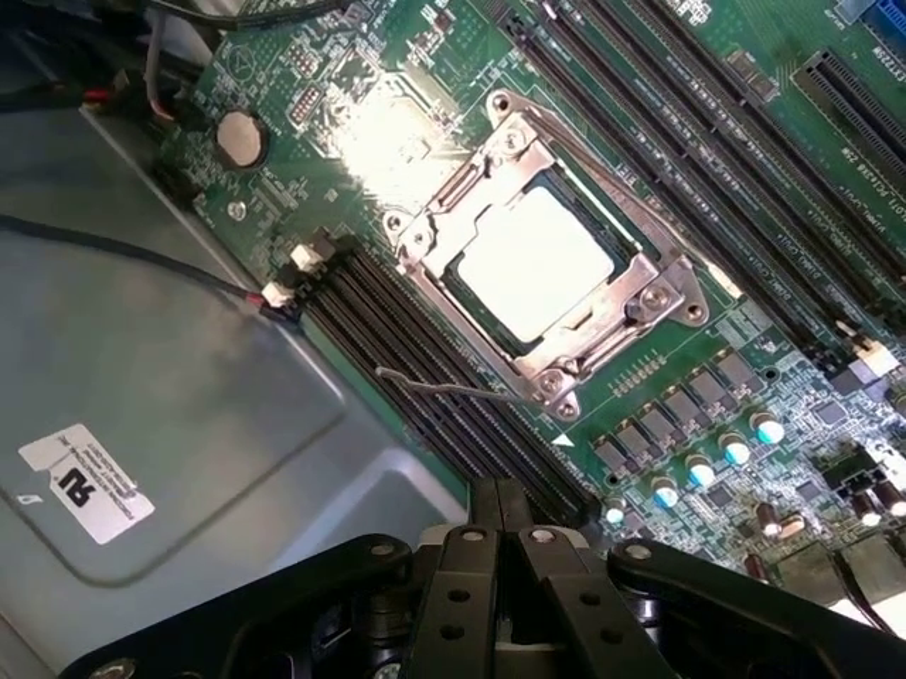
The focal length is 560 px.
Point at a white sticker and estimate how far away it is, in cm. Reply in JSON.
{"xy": [89, 481], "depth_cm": 13.8}
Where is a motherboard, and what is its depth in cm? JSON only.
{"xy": [589, 236], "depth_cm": 18.0}
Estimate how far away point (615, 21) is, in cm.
16.6
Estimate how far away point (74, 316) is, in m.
0.165
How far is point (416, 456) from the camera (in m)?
0.232
